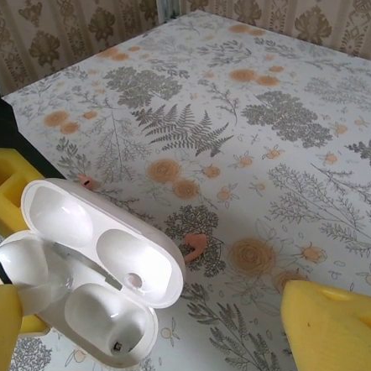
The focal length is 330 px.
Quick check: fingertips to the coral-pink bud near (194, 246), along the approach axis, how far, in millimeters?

Approx. 186 millimeters.

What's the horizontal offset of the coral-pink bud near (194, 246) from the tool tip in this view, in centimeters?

4.6 centimeters to the right.

